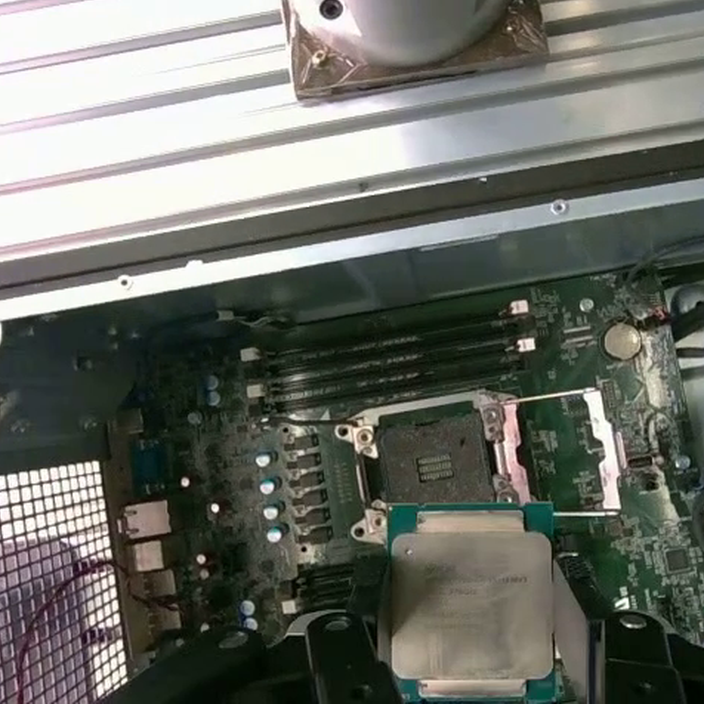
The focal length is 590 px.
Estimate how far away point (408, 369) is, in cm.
32.6
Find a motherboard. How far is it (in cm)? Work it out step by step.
Location: (277, 444)
Edge pixels: (126, 457), (692, 457)
Size in pixels = 692 - 126 = 566 px
Actual size ≈ 30.8 cm
Distance from the camera = focal length × actual size / size in pixels = 590 × 30.8 / 566 = 32.1 cm
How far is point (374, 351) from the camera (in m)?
0.328
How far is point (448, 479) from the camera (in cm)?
31.9
